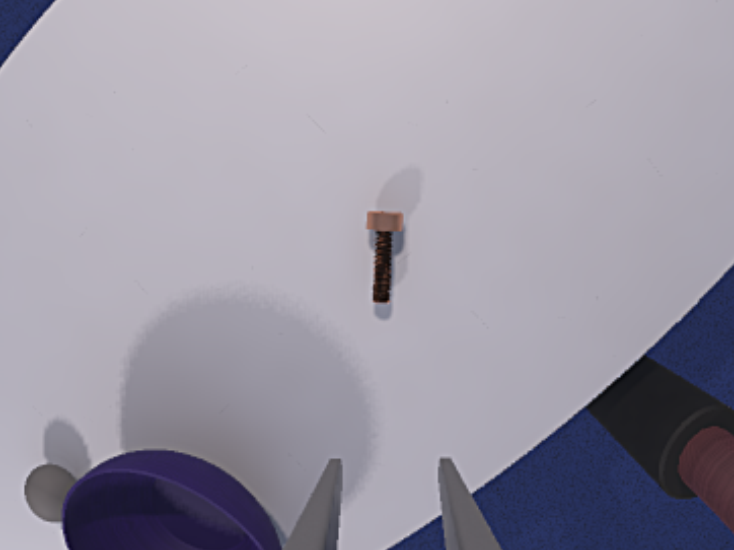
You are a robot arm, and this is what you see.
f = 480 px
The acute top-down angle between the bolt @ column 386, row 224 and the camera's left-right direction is 88 degrees.
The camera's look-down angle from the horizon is 82 degrees.
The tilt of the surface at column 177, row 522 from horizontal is 1 degree.
